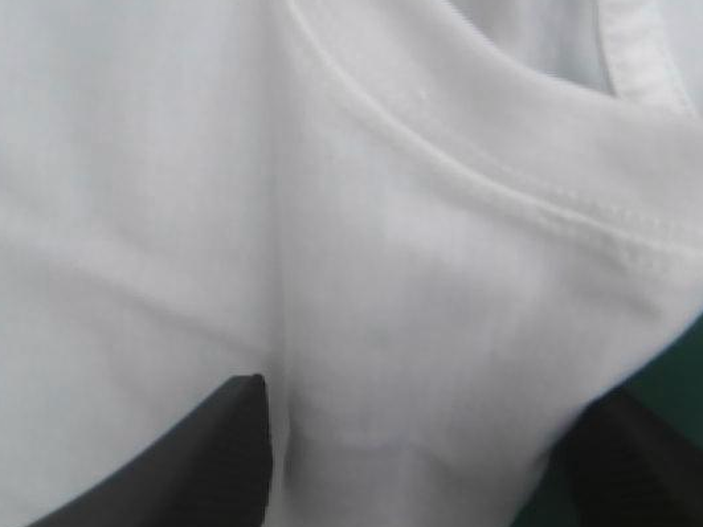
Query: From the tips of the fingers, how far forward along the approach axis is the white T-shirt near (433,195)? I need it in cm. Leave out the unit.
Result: 0.6
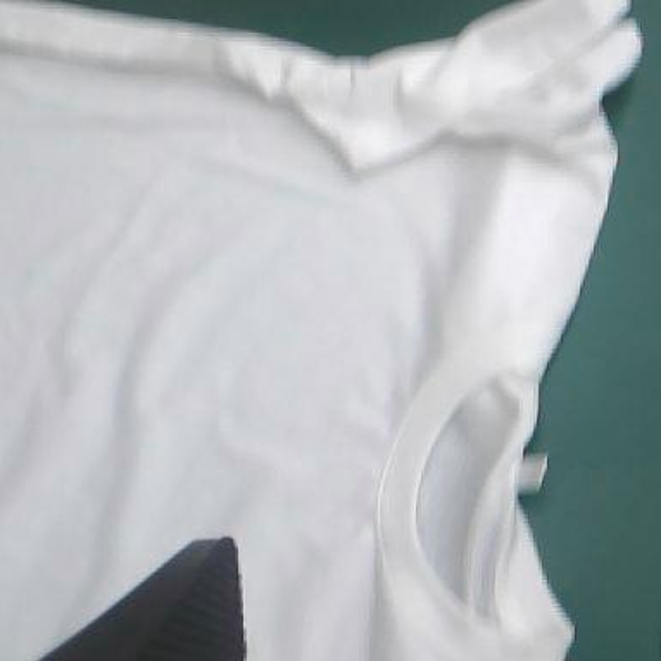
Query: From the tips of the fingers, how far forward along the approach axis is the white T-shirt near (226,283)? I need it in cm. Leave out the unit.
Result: 34.9
